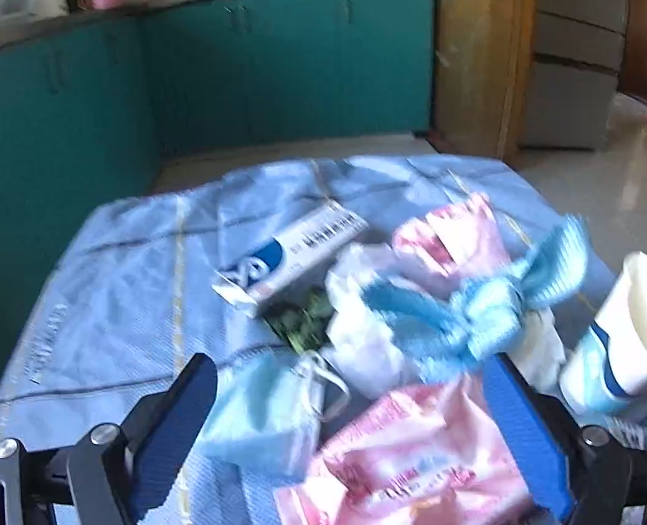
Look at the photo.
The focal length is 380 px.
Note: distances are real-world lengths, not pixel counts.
Q1. What's the length of the vector from the spot at pixel (370, 290) to the spot at pixel (454, 170)? Reply in plain English.
A1. Going straight from the spot at pixel (370, 290) to the spot at pixel (454, 170) covers 12.2 in.

Q2. How far off is the spot at pixel (458, 420) from the spot at pixel (415, 516)? Reply in plain English.
A2. The spot at pixel (415, 516) and the spot at pixel (458, 420) sit about 1.8 in from each other.

Q3. Based on this photo, what's the distance between the spot at pixel (217, 208) and the spot at pixel (61, 27)? Reply in plain English.
A3. The real-world distance between the spot at pixel (217, 208) and the spot at pixel (61, 27) is approximately 34.7 in.

Q4. Which of the spot at pixel (124, 176) and the spot at pixel (458, 420) is the camera farther from? Reply in plain English.
A4. Between the spot at pixel (124, 176) and the spot at pixel (458, 420), the greater distance from the camera belongs to the spot at pixel (124, 176).

Q5. What's the z-distance of the spot at pixel (415, 516) from the camera? Reply in plain English.
A5. The distance from the camera to the spot at pixel (415, 516) is 4.8 in.

Q6. In this picture, how far from the camera is the spot at pixel (217, 208)? Reply in plain English.
A6. The range from the camera to the spot at pixel (217, 208) is 15.1 in.

Q7. The spot at pixel (61, 27) or the spot at pixel (454, 170), which one's closer? Reply in plain English.
A7. Between the spot at pixel (454, 170) and the spot at pixel (61, 27), the one that comes first in depth is the spot at pixel (454, 170).

Q8. I want to know how far the spot at pixel (370, 290) is from the camera. Reply in plain English.
A8. Measured from the camera, the spot at pixel (370, 290) is 6.9 in away.

